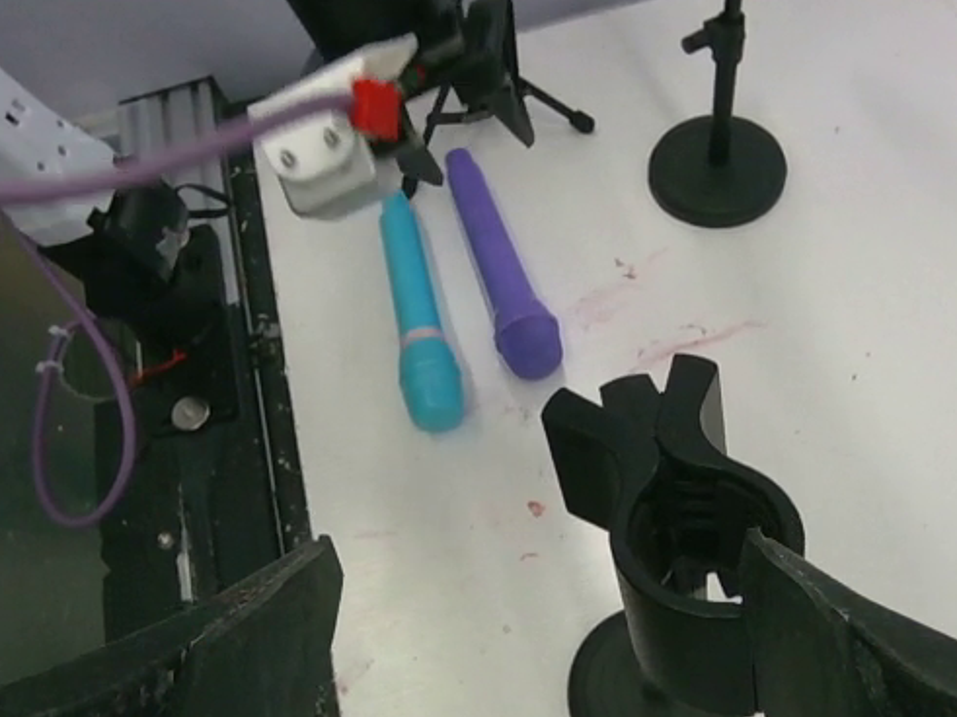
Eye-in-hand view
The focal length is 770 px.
So how far away from us is the purple microphone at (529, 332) in this picture (centimetres)?
54.9 centimetres

Please say if the purple microphone is on the left or right of the tool.
Left

